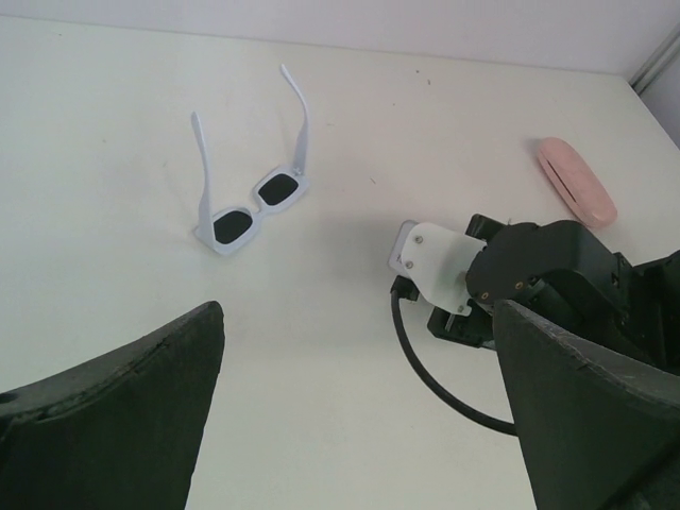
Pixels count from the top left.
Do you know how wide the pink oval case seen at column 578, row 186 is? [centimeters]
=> 5.7 cm
